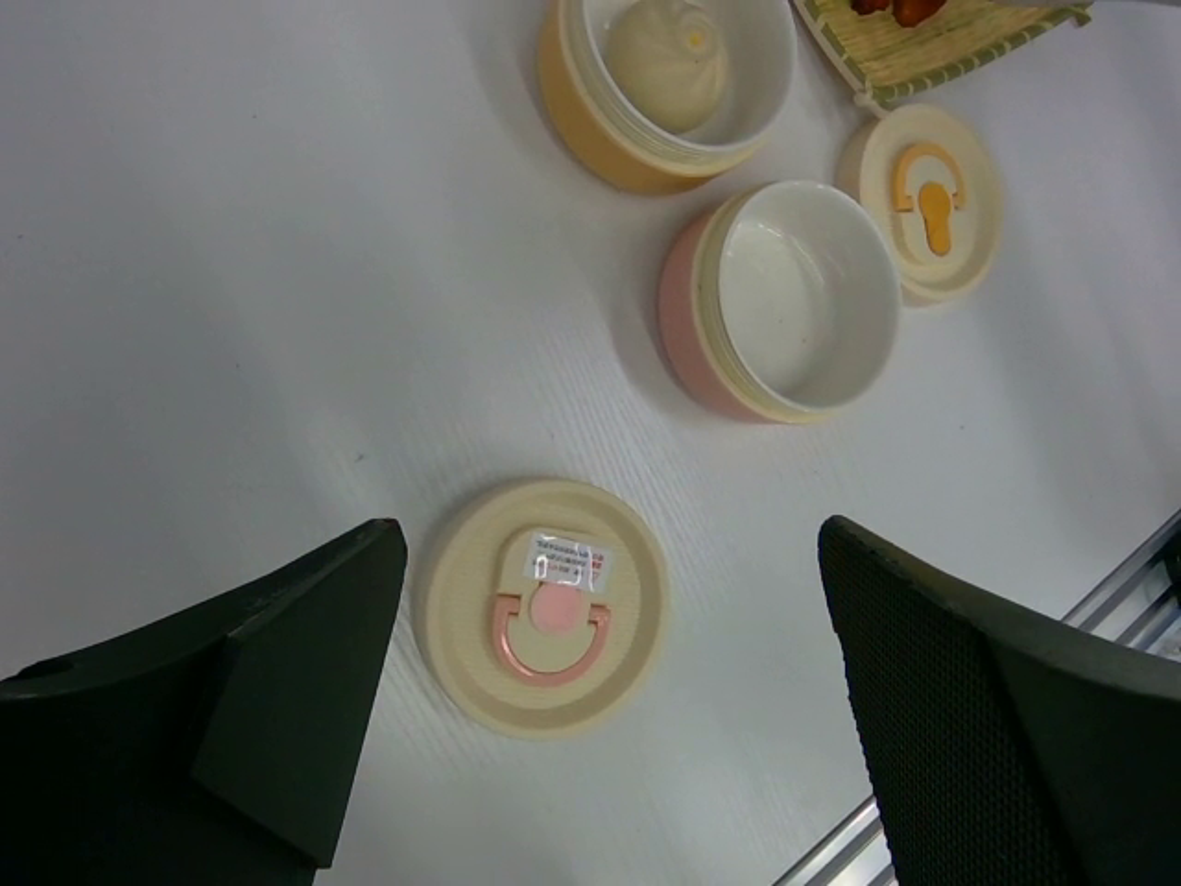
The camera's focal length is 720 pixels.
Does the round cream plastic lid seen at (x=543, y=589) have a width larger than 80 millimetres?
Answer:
Yes
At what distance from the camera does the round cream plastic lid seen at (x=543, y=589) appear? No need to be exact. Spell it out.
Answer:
Three hundred fifteen millimetres
